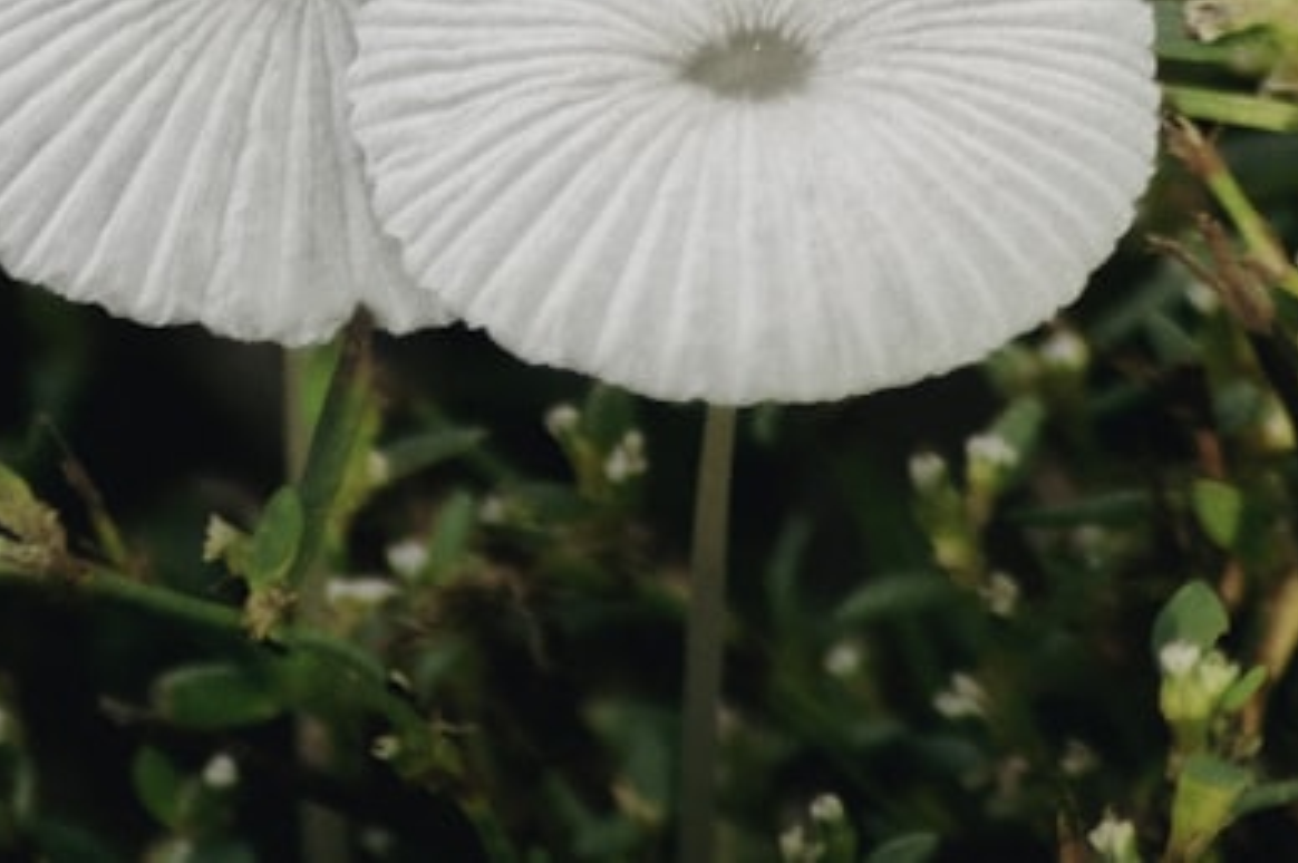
Estimate depth: the smaller white mushroom @ (767, 108). In mm, please. Roughly is fine. Digits only.
Answer: 134
